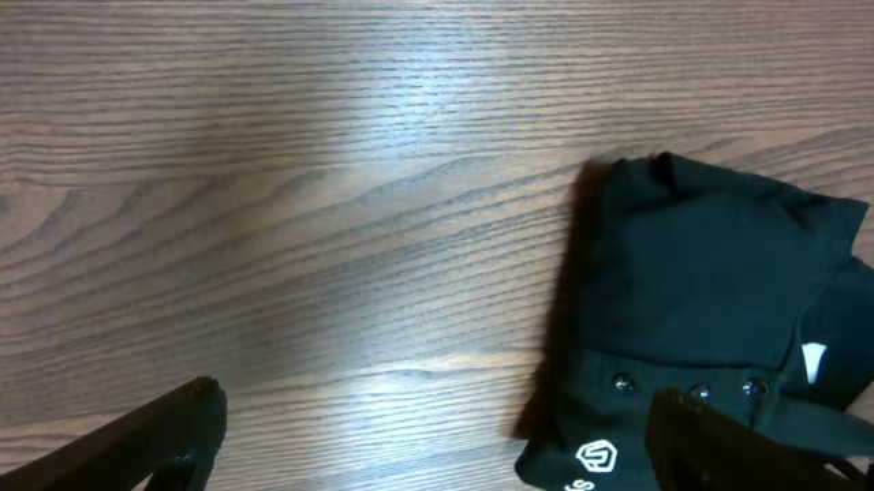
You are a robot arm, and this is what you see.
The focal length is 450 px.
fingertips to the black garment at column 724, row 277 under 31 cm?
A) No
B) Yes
B)
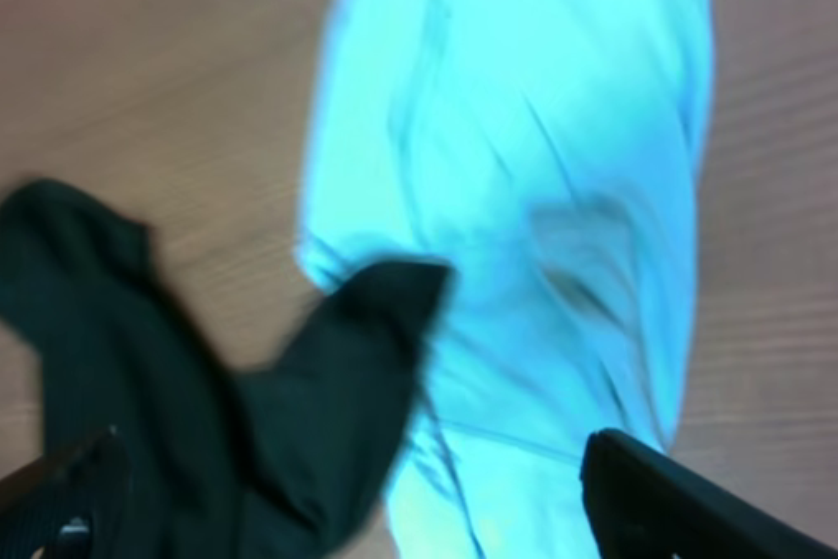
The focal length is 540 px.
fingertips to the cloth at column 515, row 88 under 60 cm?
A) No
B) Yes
B)
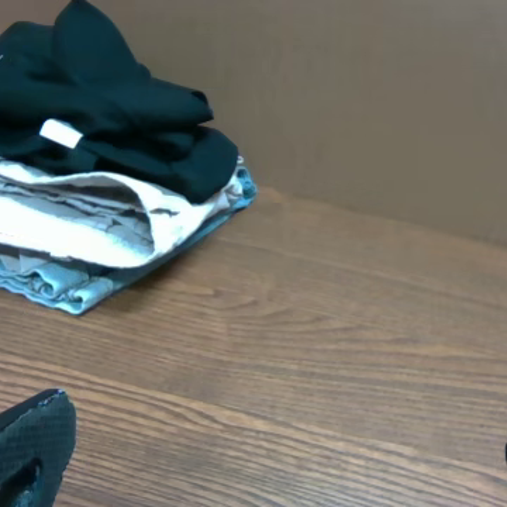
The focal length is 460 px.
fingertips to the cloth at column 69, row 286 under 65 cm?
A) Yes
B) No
A)
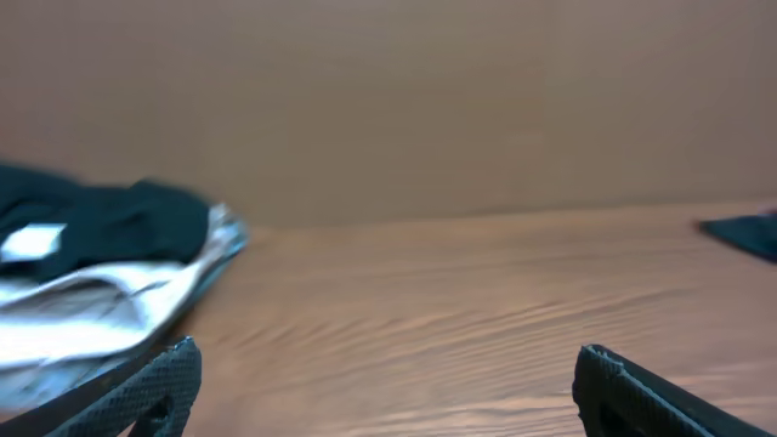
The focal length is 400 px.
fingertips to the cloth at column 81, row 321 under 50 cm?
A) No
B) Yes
B)
